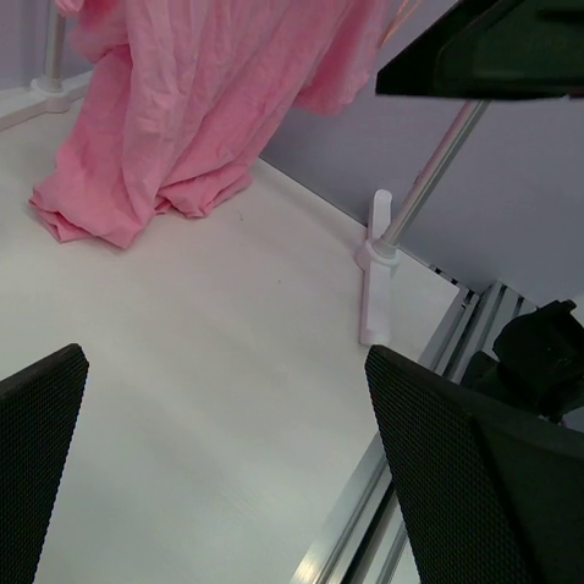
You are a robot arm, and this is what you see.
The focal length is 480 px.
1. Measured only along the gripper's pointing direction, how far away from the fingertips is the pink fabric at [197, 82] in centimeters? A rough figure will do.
roughly 42 cm
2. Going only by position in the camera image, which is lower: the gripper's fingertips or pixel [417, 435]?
pixel [417, 435]
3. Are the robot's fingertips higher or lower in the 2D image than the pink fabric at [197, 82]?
lower
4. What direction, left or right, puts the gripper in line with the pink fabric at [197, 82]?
left
